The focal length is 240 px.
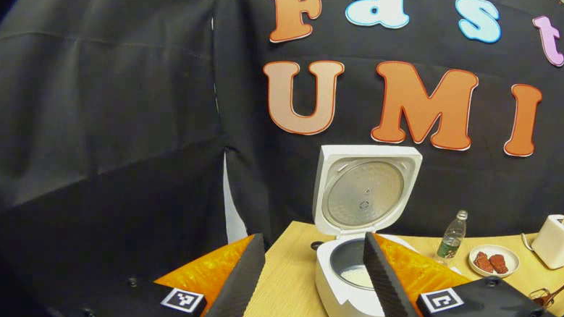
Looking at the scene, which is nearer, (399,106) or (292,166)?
(399,106)

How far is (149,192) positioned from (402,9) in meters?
1.127

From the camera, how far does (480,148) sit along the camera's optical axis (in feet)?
1.952

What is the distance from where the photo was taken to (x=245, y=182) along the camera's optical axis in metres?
1.093

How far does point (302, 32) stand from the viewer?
2.495 ft

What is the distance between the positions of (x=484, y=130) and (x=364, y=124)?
1.496 feet

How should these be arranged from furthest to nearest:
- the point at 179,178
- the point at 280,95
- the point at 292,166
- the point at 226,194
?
the point at 226,194 > the point at 292,166 > the point at 280,95 > the point at 179,178

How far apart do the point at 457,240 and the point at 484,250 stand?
241 mm

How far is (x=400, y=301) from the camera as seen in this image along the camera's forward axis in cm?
6.9

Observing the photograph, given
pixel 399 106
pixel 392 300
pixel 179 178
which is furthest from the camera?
pixel 179 178

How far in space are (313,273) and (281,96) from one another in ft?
2.374

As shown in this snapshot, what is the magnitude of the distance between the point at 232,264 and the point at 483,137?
2.880ft

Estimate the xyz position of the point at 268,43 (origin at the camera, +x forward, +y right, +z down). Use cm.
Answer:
(83.9, -6.7, -53.1)

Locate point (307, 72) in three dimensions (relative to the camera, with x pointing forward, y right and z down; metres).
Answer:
(0.798, 0.088, -0.363)

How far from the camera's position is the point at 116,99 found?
513 millimetres

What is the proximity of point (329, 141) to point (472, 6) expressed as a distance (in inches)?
33.98

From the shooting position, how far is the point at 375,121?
0.735 m

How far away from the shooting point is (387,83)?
2.221ft

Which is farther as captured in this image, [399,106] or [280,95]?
[280,95]

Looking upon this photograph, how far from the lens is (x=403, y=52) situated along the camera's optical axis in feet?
2.073

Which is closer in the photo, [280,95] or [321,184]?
[321,184]

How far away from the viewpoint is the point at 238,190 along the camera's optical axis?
1091 millimetres

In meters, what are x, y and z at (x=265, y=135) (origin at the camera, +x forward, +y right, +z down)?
(1.017, -0.075, -0.113)
